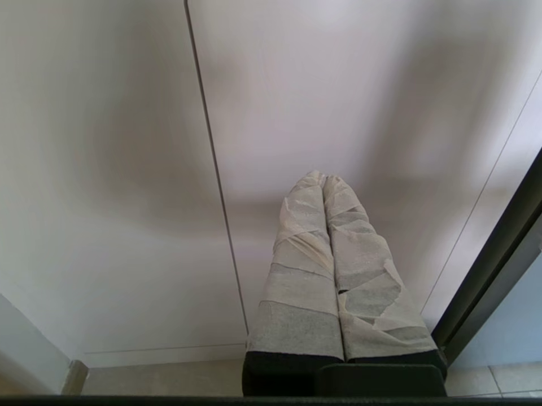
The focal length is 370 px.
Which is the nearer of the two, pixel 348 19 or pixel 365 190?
pixel 348 19

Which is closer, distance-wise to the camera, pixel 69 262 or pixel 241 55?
pixel 241 55

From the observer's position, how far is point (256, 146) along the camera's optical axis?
21.28 inches

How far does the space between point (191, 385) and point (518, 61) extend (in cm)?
109.7

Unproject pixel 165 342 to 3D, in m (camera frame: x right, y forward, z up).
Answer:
(-0.283, 0.988, -0.372)

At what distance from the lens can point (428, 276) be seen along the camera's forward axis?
0.83m

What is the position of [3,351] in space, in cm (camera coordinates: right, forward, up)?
(-54.2, 76.4, -30.1)

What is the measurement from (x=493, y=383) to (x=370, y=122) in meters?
0.95

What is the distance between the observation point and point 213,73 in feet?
1.50

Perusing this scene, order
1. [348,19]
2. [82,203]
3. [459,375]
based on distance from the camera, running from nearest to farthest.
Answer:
[348,19], [82,203], [459,375]

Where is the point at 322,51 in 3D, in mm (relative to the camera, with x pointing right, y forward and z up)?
(61, 443, 184)

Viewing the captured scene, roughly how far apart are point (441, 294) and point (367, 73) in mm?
648

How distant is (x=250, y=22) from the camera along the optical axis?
1.370ft

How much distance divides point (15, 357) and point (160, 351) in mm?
341

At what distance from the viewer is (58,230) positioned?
2.107 ft

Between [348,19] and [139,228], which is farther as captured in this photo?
[139,228]

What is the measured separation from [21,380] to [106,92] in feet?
2.37

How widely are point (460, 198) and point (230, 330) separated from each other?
0.65 metres

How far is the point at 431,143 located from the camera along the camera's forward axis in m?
0.55

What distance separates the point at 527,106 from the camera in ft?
1.69

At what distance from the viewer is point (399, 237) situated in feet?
2.35

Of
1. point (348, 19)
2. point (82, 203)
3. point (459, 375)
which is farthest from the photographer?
point (459, 375)

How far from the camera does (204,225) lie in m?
0.66
